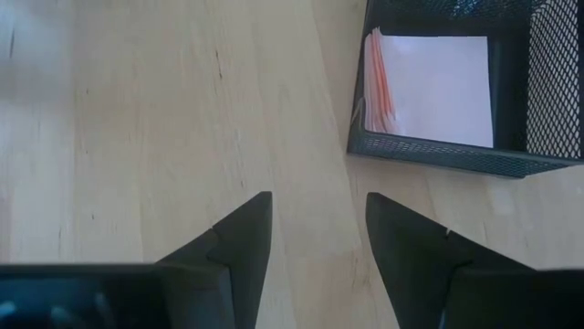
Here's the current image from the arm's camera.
Query: What depth does the camera see the point at (x=182, y=135) at? (in cm) Number only.
Result: 21.5
Query: please estimate depth for the point at (x=338, y=118)
(in cm) Number only.
Result: 20.7
Query: The point at (x=569, y=37) — depth? (in cm) Number only.
Result: 15.9
Query: Tell me the distance from the camera to the point at (x=298, y=99). (in cm) Number only.
Result: 21.0
Query: How far is the point at (x=148, y=208) from where the picture was taken? (in cm) Number only.
Result: 20.3
Query: From the viewpoint of this shot, is the point at (x=138, y=236) under 29 cm away? Answer yes or no.
Result: yes
Query: What's the range from the camera to the point at (x=78, y=49)? (in cm) Number only.
Result: 23.3
